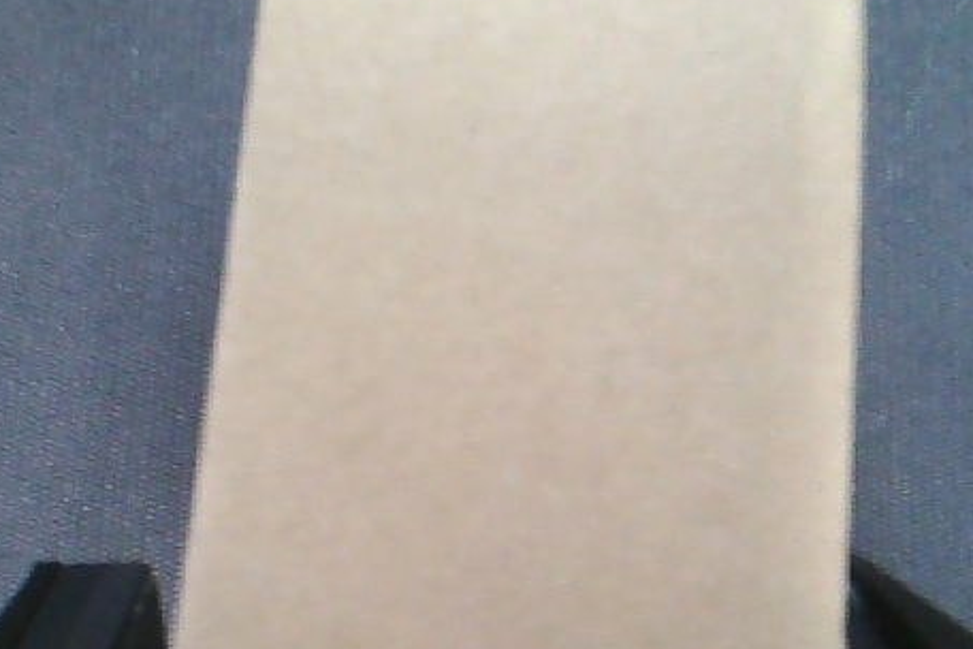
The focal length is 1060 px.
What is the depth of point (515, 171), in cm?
7.7
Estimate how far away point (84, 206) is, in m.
0.247
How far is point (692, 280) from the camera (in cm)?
7.5
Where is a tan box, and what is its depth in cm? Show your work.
Location: (536, 378)
Edge pixels: (214, 366), (851, 387)
Size in pixels = √((851 − 214)² + (387 − 366)²) = 637 px
Real size ≈ 4.5 cm
Depth = focal length × real size / size in pixels = 1060 × 4.5 / 637 = 7.5 cm
